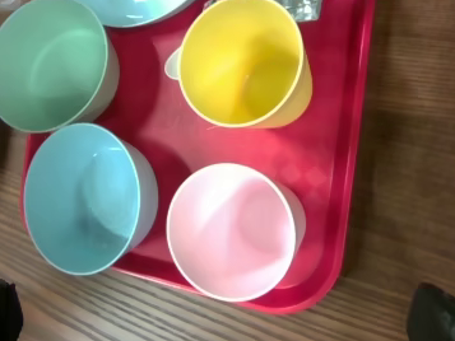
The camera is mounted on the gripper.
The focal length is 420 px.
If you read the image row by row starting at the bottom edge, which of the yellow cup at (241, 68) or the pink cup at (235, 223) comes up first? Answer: The pink cup.
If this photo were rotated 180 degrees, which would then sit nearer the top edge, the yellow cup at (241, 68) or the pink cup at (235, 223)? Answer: The pink cup.
